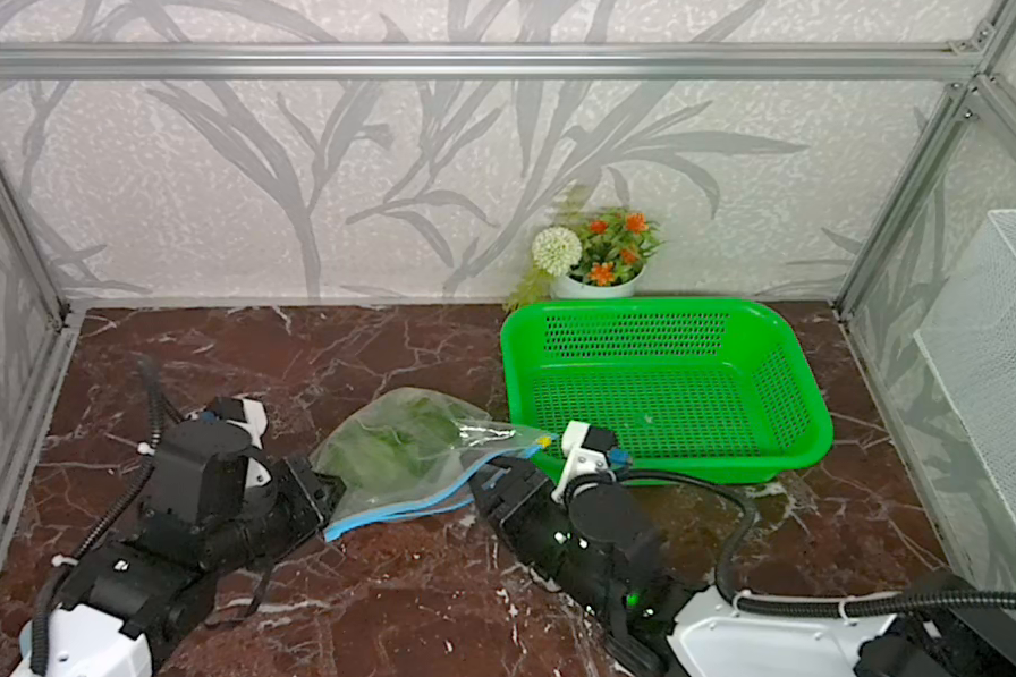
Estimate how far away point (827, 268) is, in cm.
123.1
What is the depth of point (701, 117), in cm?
104.7
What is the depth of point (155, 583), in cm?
55.3
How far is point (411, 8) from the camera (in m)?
0.937
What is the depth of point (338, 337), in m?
1.193
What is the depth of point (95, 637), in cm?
52.0
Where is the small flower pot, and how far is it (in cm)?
(606, 255), 109.1 cm
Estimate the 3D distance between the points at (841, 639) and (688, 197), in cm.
75.1
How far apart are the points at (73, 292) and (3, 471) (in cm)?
29.2
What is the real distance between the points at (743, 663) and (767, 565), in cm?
41.2
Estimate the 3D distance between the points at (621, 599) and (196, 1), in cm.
76.4
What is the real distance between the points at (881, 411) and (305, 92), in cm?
87.0
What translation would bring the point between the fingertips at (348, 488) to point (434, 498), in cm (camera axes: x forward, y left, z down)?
1.0, -8.1, 1.1
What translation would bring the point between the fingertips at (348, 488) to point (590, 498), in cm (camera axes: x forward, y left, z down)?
-10.7, -20.5, -0.6
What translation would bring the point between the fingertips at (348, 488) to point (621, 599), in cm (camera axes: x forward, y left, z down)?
-11.7, -22.9, 7.4
